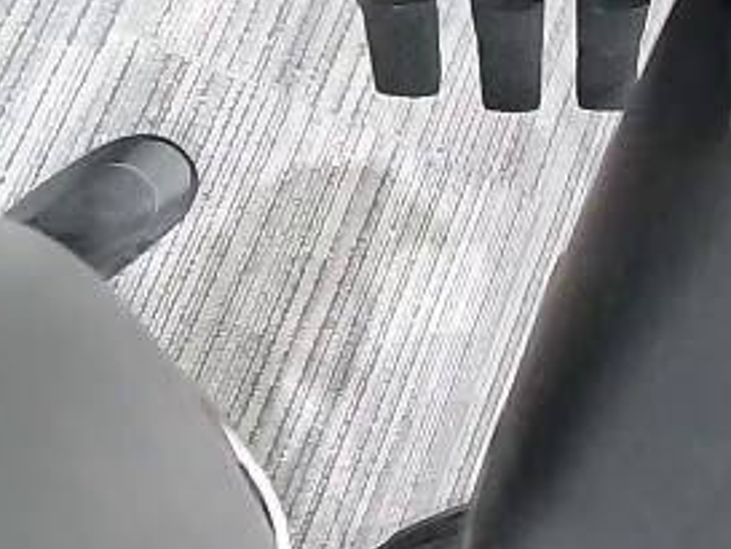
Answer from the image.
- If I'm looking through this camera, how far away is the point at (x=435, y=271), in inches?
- 23.7 in
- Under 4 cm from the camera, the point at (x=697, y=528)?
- no
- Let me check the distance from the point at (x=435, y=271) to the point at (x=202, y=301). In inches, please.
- 6.1 in
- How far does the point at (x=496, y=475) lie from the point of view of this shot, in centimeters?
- 8.8 cm
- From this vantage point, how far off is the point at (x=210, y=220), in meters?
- 0.579 m
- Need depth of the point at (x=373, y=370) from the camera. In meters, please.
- 0.601 m
